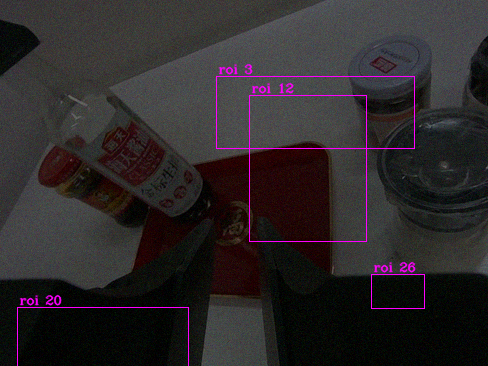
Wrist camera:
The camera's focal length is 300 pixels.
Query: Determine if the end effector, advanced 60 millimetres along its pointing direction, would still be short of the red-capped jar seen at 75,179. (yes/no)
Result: Yes.
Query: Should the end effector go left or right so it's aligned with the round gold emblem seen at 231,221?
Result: Left.
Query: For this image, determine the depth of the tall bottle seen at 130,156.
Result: 278 millimetres.
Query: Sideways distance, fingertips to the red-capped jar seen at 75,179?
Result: Left by 181 millimetres.
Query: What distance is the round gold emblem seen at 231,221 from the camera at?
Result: 348 millimetres.
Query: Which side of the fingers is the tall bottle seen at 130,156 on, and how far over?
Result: Left by 101 millimetres.
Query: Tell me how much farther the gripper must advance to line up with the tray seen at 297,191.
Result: 125 millimetres.
